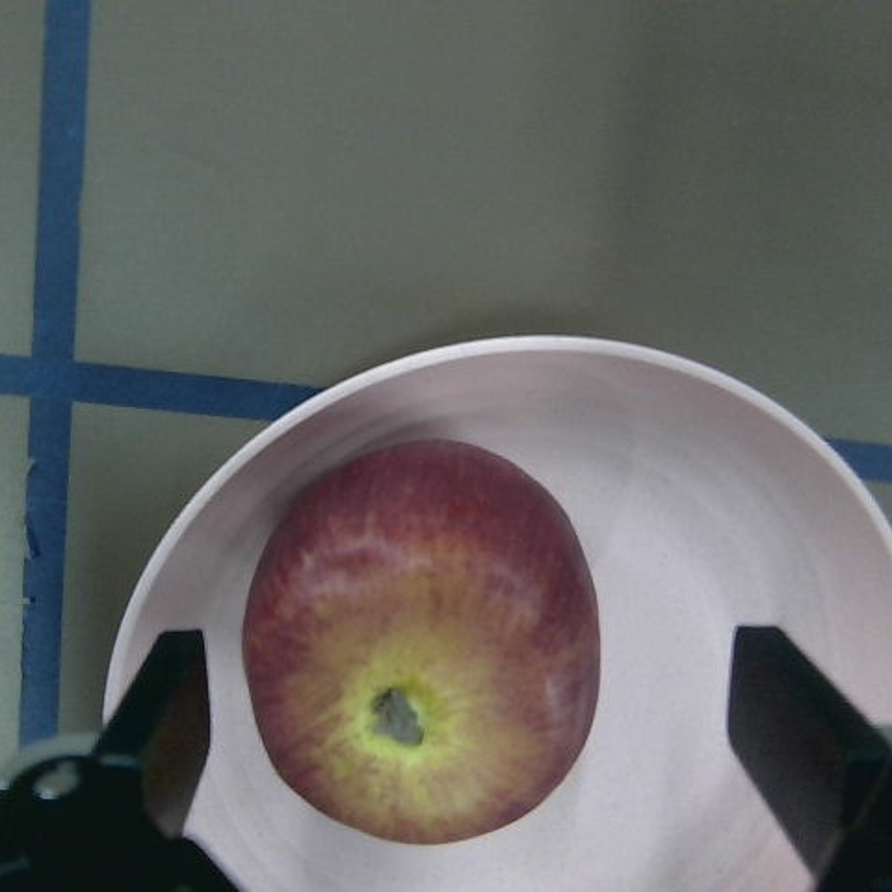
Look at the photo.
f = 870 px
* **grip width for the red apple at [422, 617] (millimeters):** 66
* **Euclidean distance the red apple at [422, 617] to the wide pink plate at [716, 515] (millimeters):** 98
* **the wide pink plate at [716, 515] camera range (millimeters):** 214
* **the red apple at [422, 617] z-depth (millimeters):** 151
